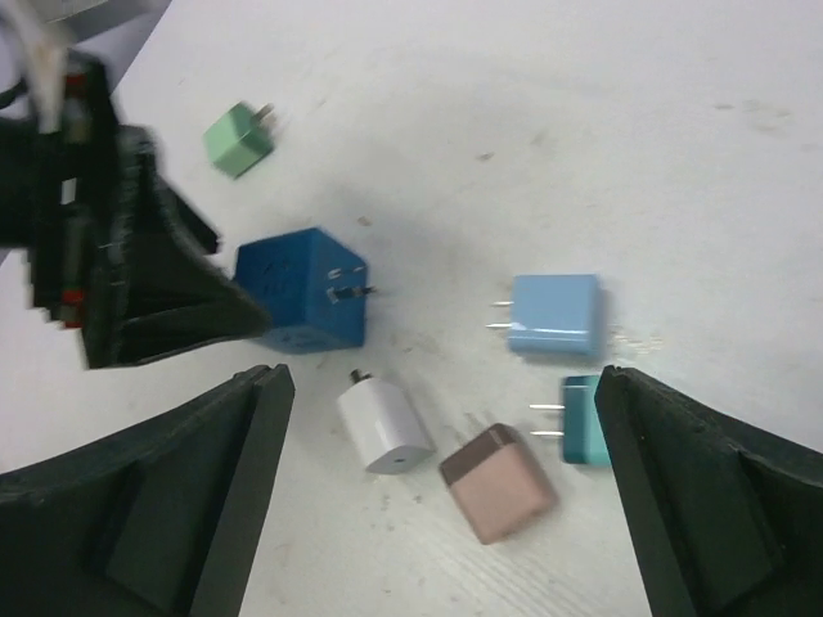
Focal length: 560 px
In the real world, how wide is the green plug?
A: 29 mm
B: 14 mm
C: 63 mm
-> C: 63 mm
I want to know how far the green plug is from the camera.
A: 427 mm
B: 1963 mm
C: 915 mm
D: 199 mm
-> A: 427 mm
